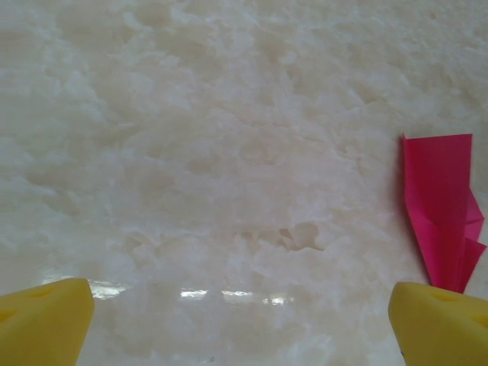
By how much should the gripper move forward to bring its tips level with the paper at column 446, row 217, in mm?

It's 180 mm.

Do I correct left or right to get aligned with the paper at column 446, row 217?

Looks like right.

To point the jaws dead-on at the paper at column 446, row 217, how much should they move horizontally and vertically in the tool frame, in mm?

Shift 201 mm right and 84 mm down.

